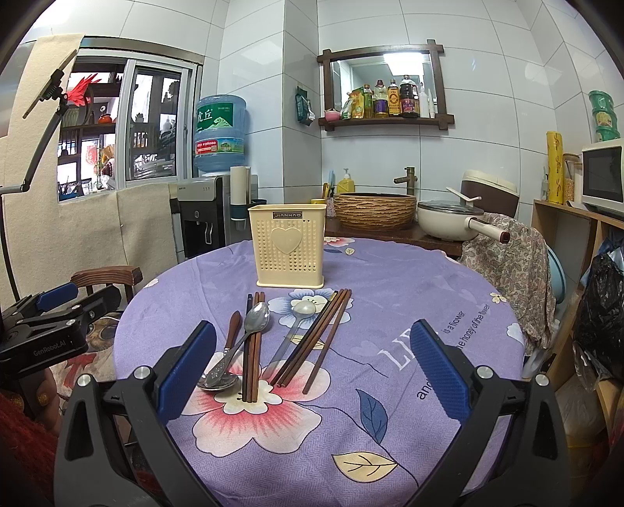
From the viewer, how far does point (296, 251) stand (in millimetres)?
442

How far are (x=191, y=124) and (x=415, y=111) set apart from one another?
1.191 metres

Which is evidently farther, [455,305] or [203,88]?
[203,88]

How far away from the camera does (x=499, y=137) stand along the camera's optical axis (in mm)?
867

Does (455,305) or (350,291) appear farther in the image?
(350,291)

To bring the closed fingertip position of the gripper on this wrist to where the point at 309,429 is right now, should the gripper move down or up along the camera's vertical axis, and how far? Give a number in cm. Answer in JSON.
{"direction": "down", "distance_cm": 11.7}

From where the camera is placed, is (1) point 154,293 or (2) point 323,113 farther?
(2) point 323,113

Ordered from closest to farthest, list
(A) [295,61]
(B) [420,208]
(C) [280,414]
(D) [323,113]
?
(C) [280,414] → (B) [420,208] → (A) [295,61] → (D) [323,113]

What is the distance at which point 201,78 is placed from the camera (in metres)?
1.031

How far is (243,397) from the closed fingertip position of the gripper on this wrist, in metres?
0.152

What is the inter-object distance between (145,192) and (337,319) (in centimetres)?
109.0

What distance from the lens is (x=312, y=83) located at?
46.74 inches

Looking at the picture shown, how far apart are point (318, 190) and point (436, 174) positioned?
0.695 m

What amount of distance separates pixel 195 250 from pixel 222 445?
116.1 centimetres

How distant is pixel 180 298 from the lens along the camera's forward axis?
16.03 inches

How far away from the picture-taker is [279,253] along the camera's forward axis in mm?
447

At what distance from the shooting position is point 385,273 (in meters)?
0.503

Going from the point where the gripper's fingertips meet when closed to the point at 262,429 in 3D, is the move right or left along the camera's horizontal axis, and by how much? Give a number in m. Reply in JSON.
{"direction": "left", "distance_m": 0.044}

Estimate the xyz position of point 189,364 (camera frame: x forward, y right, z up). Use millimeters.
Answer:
(77, -47, -44)

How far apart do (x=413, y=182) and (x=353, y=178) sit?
362mm

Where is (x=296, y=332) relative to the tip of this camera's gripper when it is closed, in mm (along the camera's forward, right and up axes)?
(193, -23, -76)

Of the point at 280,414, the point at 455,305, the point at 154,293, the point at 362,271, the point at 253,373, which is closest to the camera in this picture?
the point at 280,414

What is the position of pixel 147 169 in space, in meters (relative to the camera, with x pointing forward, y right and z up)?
(0.989, -0.861, 0.428)

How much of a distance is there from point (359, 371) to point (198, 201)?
1.015 meters

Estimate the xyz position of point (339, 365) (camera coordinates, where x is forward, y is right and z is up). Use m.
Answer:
(0.252, 0.031, -0.131)

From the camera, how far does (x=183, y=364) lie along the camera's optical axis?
0.073 meters

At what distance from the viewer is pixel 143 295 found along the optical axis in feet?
1.332
